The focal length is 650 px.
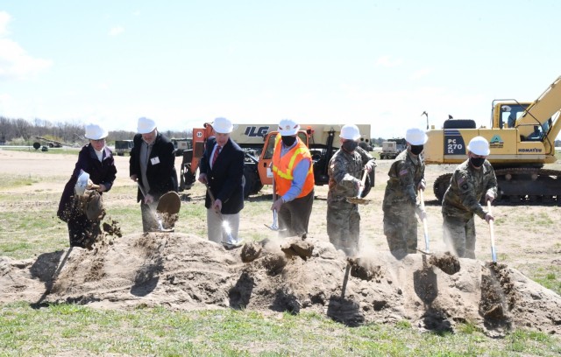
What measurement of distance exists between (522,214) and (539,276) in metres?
7.59

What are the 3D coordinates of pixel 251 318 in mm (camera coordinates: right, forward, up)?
(-263, 5824, -1259)

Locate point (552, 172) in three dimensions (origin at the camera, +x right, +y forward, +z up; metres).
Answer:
(7.41, 17.72, 0.16)

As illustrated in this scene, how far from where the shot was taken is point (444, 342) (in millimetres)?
5484

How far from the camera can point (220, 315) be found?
232 inches

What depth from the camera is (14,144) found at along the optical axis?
7725 centimetres

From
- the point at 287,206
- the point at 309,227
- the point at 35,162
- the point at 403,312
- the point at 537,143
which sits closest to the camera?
the point at 403,312

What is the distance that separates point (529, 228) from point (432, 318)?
812 cm

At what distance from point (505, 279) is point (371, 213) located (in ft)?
30.9

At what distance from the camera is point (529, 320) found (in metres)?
6.08

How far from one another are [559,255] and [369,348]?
6.37m

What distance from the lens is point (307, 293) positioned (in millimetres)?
6289

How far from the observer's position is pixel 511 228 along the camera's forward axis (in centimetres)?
1331

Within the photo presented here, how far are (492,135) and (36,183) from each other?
17.4 meters

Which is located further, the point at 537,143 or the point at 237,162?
the point at 537,143

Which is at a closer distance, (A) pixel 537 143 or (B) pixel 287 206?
(B) pixel 287 206

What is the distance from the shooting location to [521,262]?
31.4 feet

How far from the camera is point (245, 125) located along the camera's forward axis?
20.2m

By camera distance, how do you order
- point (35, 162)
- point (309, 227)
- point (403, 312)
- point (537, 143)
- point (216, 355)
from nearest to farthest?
1. point (216, 355)
2. point (403, 312)
3. point (309, 227)
4. point (537, 143)
5. point (35, 162)

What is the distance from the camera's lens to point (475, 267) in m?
6.66

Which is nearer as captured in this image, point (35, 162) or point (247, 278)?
point (247, 278)

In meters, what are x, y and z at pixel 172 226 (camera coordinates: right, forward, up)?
(-1.26, 7.56, -0.55)

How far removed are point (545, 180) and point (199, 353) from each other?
49.5 feet
